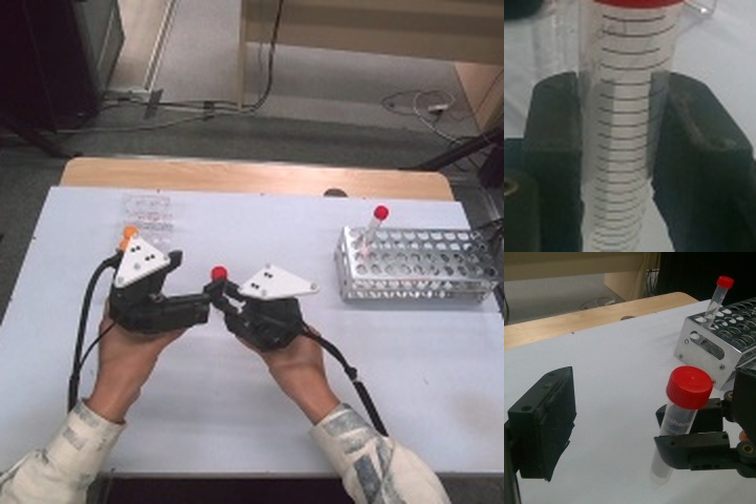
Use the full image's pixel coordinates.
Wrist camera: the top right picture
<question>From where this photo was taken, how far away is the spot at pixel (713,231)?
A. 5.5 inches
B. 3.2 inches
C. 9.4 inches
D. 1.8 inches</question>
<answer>B</answer>
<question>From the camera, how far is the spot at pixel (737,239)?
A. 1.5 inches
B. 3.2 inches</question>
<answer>B</answer>
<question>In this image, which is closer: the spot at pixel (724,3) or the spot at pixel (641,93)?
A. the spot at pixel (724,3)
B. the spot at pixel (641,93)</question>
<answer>B</answer>
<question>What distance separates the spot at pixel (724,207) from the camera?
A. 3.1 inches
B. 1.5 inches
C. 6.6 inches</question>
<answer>A</answer>
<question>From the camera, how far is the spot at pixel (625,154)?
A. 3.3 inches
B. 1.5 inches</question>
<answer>A</answer>
